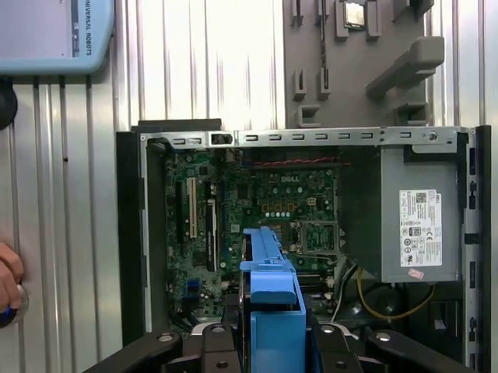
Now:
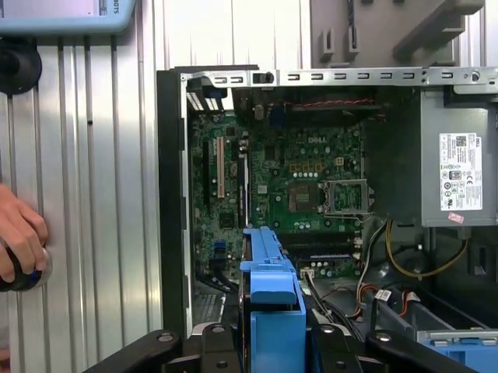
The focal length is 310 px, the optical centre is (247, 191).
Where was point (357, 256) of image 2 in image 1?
[328, 296]
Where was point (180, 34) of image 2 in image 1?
[154, 72]
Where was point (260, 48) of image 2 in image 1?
[234, 85]
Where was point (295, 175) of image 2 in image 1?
[267, 214]
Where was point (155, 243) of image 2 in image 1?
hidden
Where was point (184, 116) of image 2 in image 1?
[143, 174]
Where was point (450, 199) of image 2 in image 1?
[410, 255]
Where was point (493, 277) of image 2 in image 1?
[453, 331]
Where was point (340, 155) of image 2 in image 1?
[312, 195]
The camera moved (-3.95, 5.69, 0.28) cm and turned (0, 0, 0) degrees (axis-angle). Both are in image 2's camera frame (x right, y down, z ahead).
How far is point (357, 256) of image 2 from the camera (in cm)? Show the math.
In image 1: (328, 296)
Lens distortion: small
Without the rotation = (328, 296) rotated by (0, 0, 0) degrees = (328, 296)
Disparity in y = 296 - 256 = 40 px
Pixels from centre = 296 - 191 = 105 px
Depth = (focal length * move down - pixels from centre * move ahead) / disparity = (310 * 5.69 - 105 * 0.28) / 40 = (1763.9 - 29.4) / 40 = 1734.5 / 40 = 43.4 cm
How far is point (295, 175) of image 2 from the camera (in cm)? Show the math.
In image 1: (267, 214)
Lens distortion: small
Without the rotation = (267, 214) rotated by (0, 0, 0) degrees = (267, 214)
Disparity in y = 214 - 175 = 39 px
Pixels from centre = 214 - 191 = 23 px
Depth = (focal length * move down - pixels from centre * move ahead) / disparity = (310 * 5.69 - 23 * 0.28) / 39 = (1763.9 - 6.44) / 39 = 1757.46 / 39 = 45.1 cm
